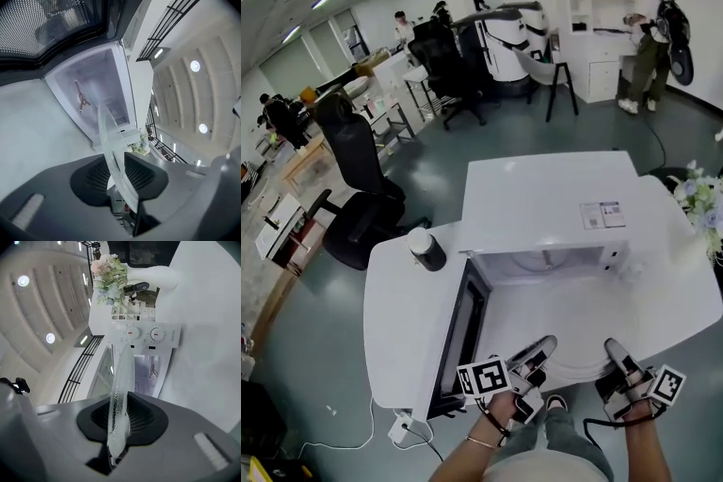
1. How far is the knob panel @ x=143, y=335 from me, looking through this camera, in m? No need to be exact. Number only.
0.2
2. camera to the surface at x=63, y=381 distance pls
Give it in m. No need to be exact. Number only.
2.9
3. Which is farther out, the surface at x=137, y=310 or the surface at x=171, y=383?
surface at x=137, y=310
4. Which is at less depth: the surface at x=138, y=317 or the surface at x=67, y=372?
surface at x=138, y=317
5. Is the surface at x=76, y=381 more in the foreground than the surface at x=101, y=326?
Yes
